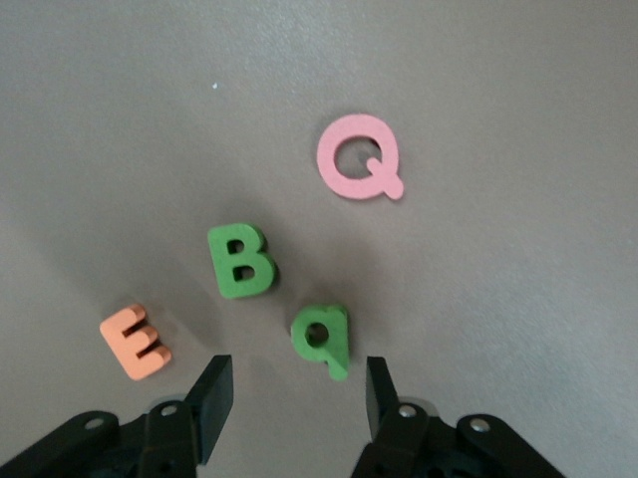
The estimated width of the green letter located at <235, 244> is 1 inch.
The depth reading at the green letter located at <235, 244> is 7 inches.
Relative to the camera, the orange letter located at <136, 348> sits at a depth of 7 inches.
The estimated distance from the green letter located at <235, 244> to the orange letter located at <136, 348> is 3 inches.
